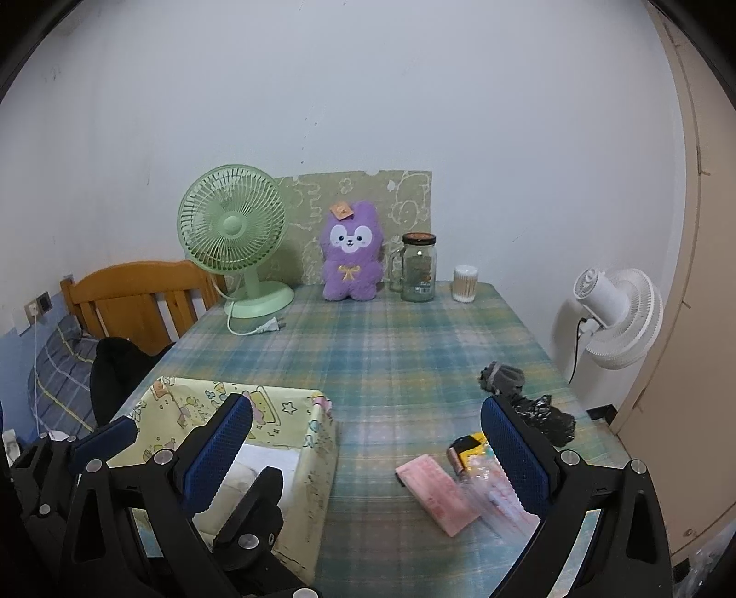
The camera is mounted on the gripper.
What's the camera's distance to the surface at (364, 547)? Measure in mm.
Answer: 189 mm
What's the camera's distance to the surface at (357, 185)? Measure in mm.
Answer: 610 mm
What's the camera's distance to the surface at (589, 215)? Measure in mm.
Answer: 587 mm
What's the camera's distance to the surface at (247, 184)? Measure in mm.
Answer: 441 mm
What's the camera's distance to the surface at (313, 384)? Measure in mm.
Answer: 392 mm
